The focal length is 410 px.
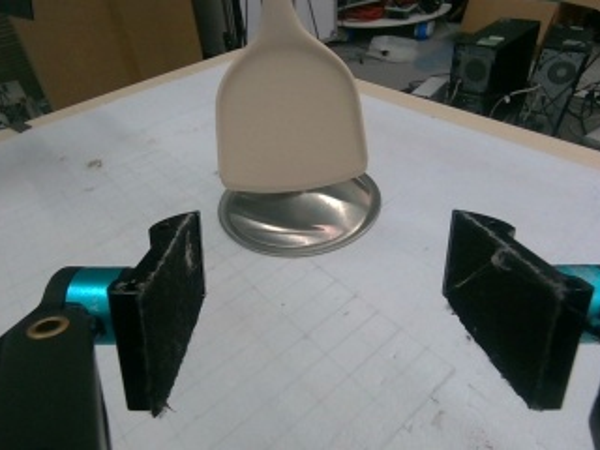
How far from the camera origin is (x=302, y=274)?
12.02 inches

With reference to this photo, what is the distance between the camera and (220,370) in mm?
250

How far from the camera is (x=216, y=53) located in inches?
92.91

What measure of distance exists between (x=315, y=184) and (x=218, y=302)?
0.109 metres

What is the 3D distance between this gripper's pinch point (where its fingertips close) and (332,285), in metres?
0.187

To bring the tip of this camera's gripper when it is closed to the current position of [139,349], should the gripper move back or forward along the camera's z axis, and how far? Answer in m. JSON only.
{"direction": "back", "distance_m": 0.045}

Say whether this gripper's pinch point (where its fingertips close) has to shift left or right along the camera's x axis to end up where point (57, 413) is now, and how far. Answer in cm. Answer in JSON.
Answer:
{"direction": "left", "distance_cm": 3.3}

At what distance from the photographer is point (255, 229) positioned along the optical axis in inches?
13.46

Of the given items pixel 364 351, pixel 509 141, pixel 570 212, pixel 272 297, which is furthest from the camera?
pixel 509 141

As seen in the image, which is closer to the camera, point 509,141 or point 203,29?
point 509,141

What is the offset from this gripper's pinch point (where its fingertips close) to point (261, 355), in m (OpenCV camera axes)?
(-0.028, 0.076, 0.143)

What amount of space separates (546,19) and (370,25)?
0.970 m

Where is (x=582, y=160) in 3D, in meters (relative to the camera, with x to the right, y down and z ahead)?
(0.264, -0.061, 0.391)

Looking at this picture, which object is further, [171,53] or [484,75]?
[171,53]

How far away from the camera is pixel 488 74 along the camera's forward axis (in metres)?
1.511

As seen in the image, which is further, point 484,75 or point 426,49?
point 426,49

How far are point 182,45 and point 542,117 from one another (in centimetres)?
159.6

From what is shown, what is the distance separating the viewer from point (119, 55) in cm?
179.8

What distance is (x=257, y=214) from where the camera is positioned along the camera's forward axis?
35.5 centimetres

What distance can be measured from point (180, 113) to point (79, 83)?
1.539m

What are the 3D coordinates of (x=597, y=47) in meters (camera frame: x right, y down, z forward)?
(1.575, -0.941, 2.215)

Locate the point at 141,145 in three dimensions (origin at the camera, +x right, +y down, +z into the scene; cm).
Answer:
(-19.4, -9.8, 49.1)

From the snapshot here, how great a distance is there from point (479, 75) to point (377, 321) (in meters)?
1.541

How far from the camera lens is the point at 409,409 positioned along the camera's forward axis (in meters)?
0.224

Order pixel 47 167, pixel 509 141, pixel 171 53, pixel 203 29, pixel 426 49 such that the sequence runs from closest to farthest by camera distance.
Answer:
pixel 509 141 → pixel 47 167 → pixel 171 53 → pixel 203 29 → pixel 426 49

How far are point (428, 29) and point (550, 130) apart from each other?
142.4 cm

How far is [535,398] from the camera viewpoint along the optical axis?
74mm
